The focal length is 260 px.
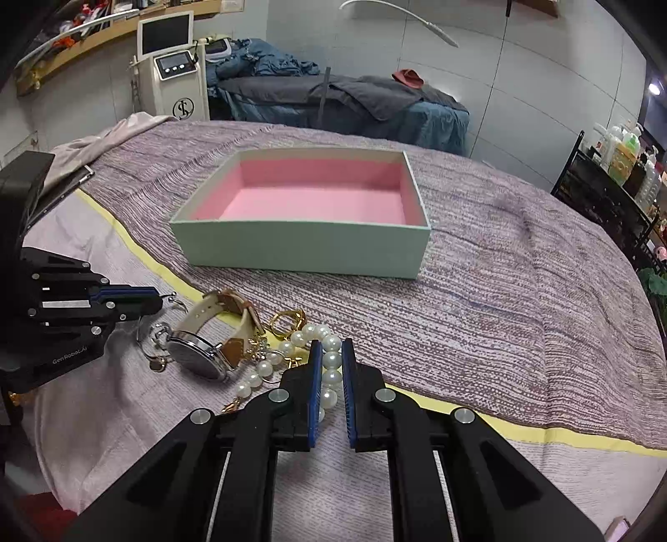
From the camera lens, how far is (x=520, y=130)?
80.9 cm

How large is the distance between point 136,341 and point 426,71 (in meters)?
1.614

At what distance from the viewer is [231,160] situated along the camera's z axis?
254 mm

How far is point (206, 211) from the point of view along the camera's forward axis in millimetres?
223

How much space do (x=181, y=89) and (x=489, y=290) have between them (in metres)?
1.588

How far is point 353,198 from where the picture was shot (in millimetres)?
270

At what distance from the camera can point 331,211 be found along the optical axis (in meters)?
0.254

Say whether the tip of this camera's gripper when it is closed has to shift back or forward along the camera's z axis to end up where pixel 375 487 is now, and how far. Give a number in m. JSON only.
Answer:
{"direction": "back", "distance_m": 0.034}

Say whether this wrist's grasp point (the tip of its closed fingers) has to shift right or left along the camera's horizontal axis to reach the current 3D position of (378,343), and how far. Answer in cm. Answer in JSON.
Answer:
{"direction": "right", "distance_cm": 2.7}

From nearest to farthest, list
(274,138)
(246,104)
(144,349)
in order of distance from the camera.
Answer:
(144,349), (274,138), (246,104)

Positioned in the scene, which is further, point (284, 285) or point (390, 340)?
point (284, 285)

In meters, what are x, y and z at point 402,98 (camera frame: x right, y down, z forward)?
(0.226, -0.597, 0.658)

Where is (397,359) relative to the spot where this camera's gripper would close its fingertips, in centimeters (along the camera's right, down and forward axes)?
(3.8, 1.2, 1.9)

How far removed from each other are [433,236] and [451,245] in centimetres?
2.0

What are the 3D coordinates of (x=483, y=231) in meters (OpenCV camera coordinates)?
(0.159, -0.052, 0.235)

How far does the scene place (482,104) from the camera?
88.4 centimetres

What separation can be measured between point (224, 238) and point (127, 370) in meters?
0.124

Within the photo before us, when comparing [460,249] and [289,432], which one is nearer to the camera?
[289,432]

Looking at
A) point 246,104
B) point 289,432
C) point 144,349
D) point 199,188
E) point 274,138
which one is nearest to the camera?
point 289,432

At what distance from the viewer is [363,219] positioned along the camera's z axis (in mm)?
243

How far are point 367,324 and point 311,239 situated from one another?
2.67 inches

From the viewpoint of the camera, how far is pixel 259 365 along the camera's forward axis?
0.458 ft

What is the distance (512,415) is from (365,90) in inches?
36.57

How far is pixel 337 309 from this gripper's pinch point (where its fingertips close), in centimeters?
4.9

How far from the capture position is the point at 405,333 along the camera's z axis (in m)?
0.161

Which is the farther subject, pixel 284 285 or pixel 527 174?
pixel 527 174

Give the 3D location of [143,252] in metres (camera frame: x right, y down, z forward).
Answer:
(-0.195, -0.029, 0.210)
